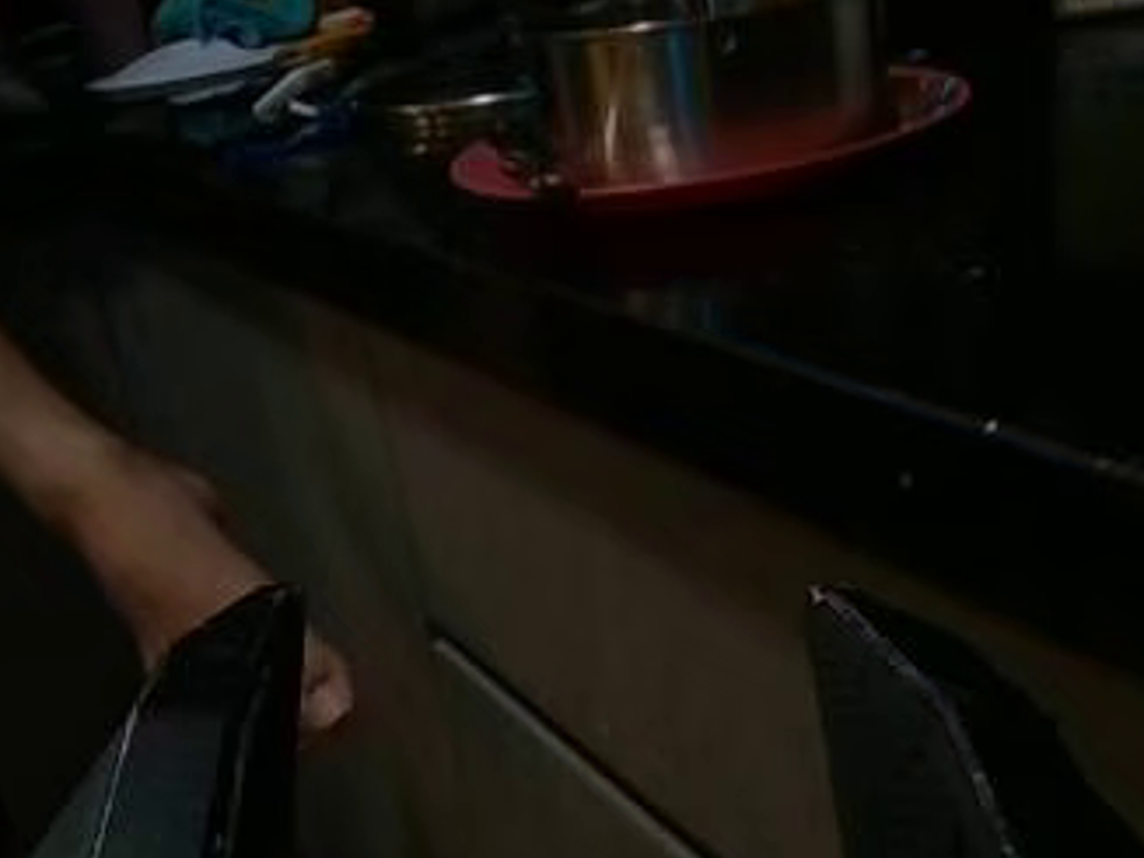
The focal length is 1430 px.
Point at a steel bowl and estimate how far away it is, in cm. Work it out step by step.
Pixel: (732, 71)
Edges: (547, 104), (882, 46)
Apparent size = √((882 − 547)² + (104 − 46)²) = 340 px
Real size ≈ 13.0 cm
Depth = focal length × real size ÷ apparent size = 1430 × 13.0 ÷ 340 = 54.7 cm
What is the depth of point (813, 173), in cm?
52.4
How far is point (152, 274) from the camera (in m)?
1.151
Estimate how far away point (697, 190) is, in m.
0.526
